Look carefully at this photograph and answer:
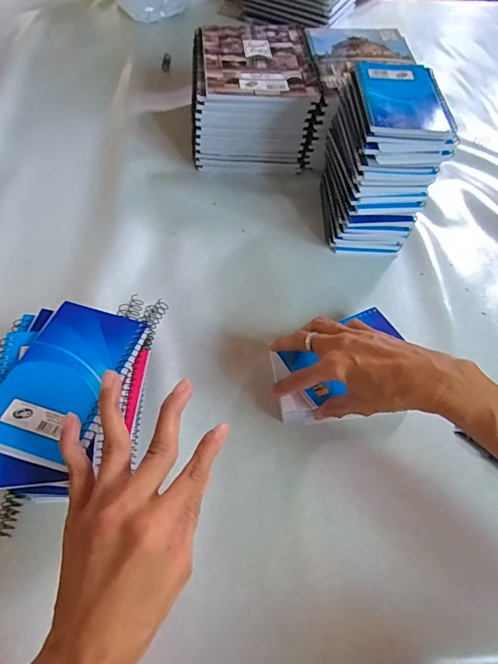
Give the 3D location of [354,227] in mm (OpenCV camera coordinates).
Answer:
(131, -129, 539)

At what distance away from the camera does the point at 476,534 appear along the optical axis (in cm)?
38.1

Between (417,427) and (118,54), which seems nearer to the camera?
(417,427)

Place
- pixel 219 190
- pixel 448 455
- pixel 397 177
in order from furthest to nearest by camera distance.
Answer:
pixel 219 190
pixel 397 177
pixel 448 455

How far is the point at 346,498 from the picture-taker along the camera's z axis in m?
0.391

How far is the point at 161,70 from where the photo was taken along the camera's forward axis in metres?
0.792

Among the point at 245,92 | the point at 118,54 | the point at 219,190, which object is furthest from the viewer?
the point at 118,54

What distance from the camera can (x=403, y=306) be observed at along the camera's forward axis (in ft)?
1.723

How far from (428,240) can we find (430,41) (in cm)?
65.8

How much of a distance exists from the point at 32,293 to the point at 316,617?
1.424 ft

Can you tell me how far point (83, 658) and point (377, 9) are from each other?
1.279 m

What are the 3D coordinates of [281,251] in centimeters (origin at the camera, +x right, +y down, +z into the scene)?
(4.2, -10.5, 56.6)

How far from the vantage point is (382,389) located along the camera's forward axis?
336 millimetres

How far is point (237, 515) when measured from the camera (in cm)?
37.6

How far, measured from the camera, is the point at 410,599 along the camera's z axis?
35.1 cm

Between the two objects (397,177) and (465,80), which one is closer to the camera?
(397,177)

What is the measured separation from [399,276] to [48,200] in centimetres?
47.7

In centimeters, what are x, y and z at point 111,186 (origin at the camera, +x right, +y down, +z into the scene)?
(-18.9, -20.0, 60.0)

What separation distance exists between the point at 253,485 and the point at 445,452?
192 millimetres

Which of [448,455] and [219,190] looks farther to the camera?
[219,190]

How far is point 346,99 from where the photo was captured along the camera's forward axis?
54.6 centimetres

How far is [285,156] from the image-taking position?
2.081 feet

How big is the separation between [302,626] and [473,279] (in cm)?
44.1
